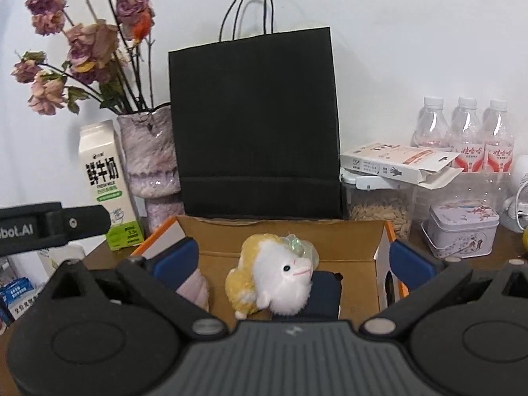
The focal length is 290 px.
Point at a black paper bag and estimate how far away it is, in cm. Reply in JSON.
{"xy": [255, 131], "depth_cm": 40.0}
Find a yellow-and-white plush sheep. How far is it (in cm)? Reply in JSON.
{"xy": [276, 275], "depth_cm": 25.7}
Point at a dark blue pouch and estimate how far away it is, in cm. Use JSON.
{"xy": [326, 291], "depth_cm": 29.3}
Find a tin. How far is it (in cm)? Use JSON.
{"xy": [464, 234], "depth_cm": 36.5}
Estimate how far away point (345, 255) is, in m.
0.409
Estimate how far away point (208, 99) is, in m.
0.401
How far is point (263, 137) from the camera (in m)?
0.400
